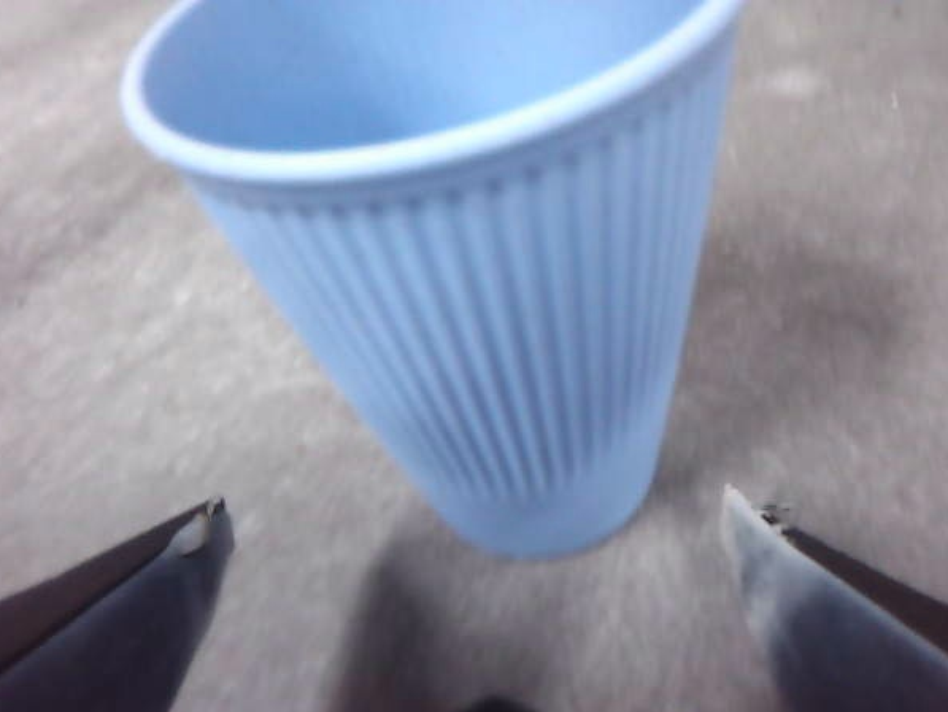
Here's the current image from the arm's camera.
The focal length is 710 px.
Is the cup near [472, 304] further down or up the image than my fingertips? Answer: Up
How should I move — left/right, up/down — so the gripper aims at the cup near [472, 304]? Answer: Left by 0.1 centimetres, up by 5.0 centimetres
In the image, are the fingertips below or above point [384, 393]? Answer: Below
